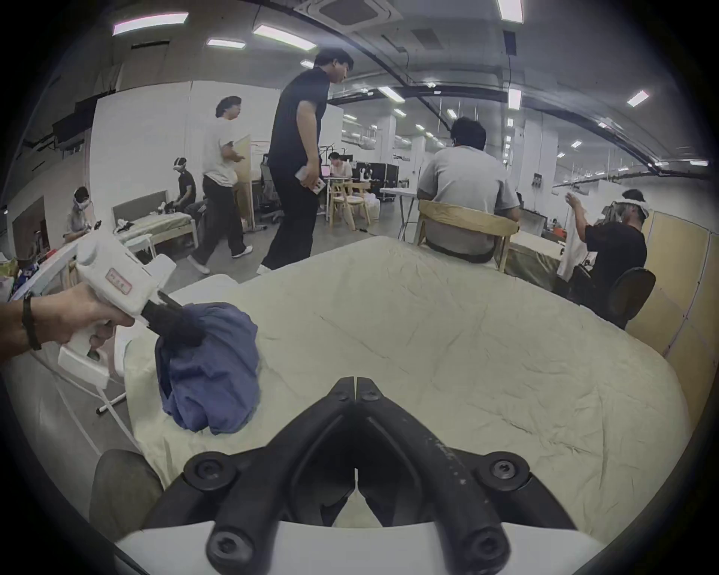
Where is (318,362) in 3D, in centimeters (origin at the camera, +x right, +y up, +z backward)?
(-7.3, -13.4, -36.1)

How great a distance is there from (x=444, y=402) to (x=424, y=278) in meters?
0.447

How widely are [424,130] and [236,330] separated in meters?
8.431

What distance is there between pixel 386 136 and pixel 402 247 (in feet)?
24.813

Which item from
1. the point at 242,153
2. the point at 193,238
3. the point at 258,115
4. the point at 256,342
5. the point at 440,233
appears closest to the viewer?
the point at 256,342

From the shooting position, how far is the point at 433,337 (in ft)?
1.431

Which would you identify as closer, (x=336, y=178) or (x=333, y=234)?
(x=333, y=234)

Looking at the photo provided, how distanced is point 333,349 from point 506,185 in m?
1.100

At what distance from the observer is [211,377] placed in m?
0.240

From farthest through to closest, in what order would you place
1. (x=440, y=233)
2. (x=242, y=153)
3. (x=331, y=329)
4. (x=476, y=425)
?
(x=242, y=153), (x=440, y=233), (x=331, y=329), (x=476, y=425)

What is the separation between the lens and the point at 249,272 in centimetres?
169.5

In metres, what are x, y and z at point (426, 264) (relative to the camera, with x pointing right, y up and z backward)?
(0.258, 0.093, -0.797)

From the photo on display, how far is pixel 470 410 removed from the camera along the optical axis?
28.0 centimetres

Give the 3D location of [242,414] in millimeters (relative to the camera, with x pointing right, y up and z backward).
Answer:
(-169, -183, -241)

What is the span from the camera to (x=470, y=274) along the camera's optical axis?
74.3 cm

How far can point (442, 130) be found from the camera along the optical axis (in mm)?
5771

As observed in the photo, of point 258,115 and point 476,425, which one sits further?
point 258,115

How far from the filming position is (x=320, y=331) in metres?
0.435

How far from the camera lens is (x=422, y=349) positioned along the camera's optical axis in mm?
402

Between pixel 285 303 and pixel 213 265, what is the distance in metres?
1.794

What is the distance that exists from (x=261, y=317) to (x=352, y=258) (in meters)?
0.421

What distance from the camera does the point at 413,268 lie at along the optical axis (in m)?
0.750

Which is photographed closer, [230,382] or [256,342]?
[230,382]
